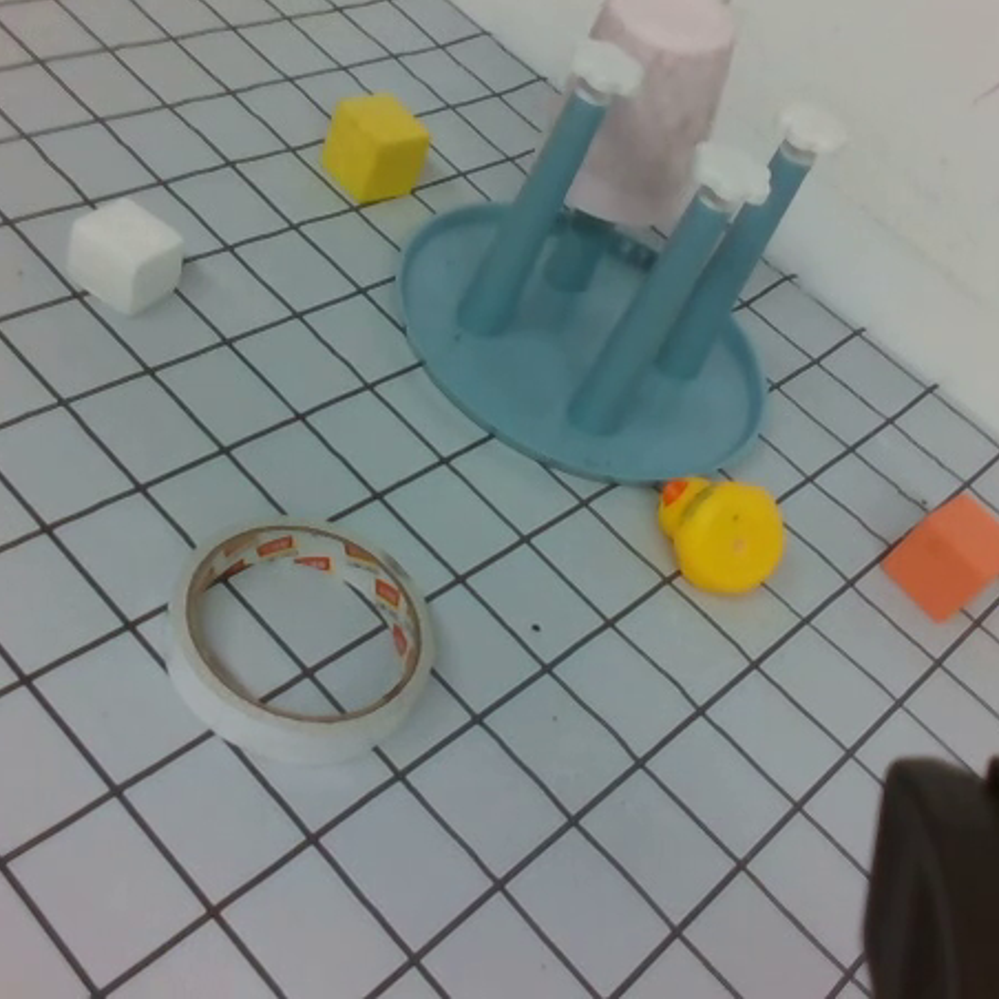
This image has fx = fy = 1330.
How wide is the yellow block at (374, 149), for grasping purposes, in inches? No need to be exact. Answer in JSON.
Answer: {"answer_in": 2}
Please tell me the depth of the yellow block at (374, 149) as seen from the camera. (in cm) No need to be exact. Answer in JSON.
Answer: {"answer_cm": 65}
